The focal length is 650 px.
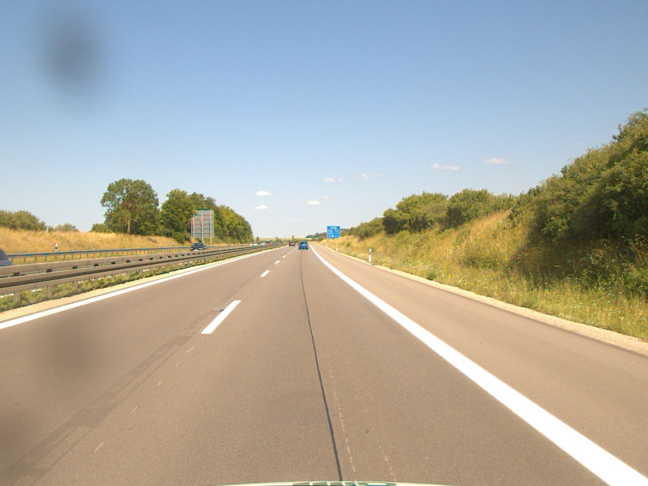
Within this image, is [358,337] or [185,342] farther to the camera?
[358,337]

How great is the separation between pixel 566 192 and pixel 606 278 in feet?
15.7

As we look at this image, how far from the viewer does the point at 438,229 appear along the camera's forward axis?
52786 millimetres

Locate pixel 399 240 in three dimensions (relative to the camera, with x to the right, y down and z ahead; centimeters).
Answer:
(694, -21, 6071)

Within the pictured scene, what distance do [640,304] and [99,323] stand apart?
1166 centimetres

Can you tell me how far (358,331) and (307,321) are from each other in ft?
5.59

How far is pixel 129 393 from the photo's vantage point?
6.50 metres

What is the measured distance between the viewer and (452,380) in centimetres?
740

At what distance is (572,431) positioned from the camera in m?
5.47

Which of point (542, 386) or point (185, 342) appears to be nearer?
point (542, 386)

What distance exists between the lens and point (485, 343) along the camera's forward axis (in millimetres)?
10344

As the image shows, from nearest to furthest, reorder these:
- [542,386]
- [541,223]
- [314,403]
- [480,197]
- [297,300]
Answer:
1. [314,403]
2. [542,386]
3. [297,300]
4. [541,223]
5. [480,197]

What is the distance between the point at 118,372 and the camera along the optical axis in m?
7.52

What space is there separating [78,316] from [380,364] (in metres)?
7.34

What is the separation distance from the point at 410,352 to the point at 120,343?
14.1ft

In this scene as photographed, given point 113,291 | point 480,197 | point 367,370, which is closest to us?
point 367,370

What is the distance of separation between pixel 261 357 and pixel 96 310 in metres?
6.82

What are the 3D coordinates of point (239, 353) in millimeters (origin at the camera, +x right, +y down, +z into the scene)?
(-1162, 1462, 9038)

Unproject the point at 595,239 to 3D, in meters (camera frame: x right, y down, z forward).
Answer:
(8.33, -0.12, 20.23)

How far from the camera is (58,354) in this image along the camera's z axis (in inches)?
342

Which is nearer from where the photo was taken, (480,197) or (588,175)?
(588,175)

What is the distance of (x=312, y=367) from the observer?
8.06 metres

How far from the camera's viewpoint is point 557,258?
21.8 meters
